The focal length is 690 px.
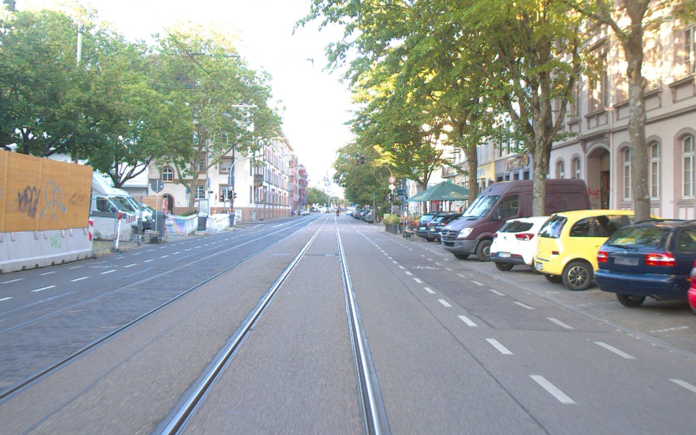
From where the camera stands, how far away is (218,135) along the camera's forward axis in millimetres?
72379

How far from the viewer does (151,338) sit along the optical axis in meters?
8.31

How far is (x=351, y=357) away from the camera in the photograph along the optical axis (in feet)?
24.0

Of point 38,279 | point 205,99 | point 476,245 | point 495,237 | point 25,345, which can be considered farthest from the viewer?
point 205,99

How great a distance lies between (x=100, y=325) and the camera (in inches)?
367

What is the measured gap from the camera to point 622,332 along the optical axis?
9.60m

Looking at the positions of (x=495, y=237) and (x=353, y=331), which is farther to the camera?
(x=495, y=237)

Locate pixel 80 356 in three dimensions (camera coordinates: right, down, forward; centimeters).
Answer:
(-279, 138, 725)

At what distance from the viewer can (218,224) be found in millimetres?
52693

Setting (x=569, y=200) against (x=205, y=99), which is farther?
(x=205, y=99)

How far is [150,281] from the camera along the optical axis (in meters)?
15.3

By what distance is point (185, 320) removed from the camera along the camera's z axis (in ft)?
31.9

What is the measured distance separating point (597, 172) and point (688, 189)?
7.84 metres

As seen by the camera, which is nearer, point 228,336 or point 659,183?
point 228,336

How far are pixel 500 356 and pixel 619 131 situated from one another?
2073 cm

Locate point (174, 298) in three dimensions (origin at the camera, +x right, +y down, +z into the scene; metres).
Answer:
(-3.09, 1.37, 12.33)

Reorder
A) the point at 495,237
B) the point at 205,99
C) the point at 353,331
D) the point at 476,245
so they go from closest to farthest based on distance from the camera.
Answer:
the point at 353,331, the point at 495,237, the point at 476,245, the point at 205,99

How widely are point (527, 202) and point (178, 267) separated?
11567 millimetres

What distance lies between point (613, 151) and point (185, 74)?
5451cm

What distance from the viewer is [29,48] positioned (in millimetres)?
28471

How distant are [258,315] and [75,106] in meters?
22.7

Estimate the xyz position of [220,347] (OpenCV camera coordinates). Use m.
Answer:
(-1.45, 1.41, 7.94)

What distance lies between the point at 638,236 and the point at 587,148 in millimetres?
19446
